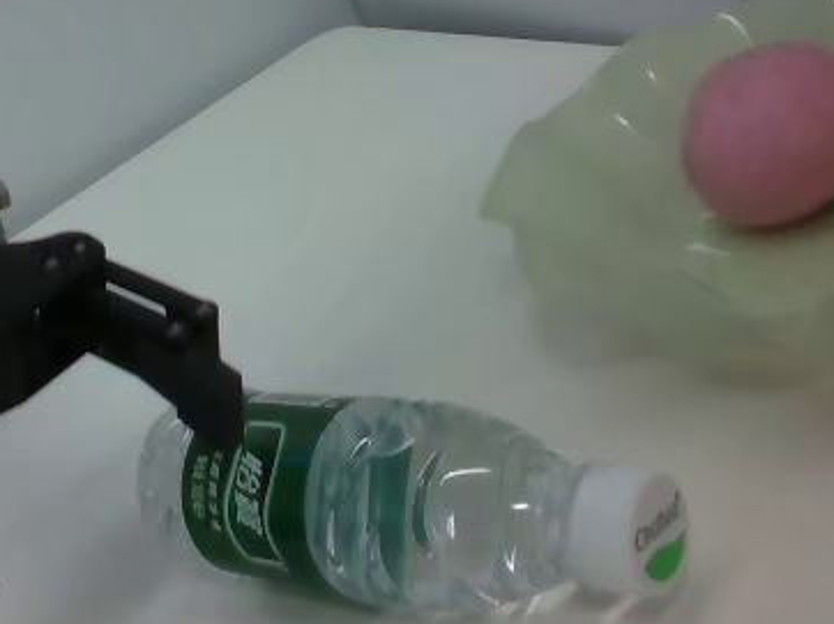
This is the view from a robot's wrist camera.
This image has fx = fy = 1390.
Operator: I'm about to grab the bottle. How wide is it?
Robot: 6.0 centimetres
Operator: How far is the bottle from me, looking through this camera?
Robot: 38.4 centimetres
